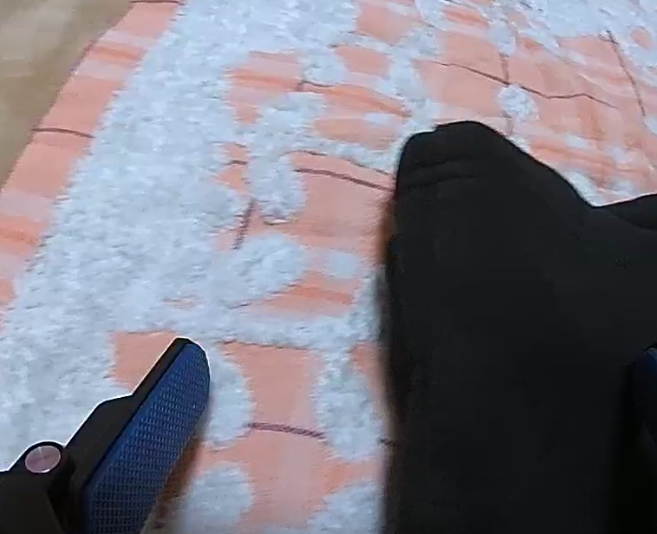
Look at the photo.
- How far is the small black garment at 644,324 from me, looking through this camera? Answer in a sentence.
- The small black garment at 644,324 sits about 12.2 cm away.
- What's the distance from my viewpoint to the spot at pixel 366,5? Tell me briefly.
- Roughly 20.8 cm from the viewpoint.
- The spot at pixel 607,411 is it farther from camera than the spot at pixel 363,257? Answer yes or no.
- no
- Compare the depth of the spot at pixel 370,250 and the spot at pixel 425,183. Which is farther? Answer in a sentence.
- The spot at pixel 370,250 sits farther back.
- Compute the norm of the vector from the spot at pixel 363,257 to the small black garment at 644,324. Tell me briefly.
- Roughly 8.1 cm in a straight line.
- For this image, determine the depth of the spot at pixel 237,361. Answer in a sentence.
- Its depth is about 13.4 cm.
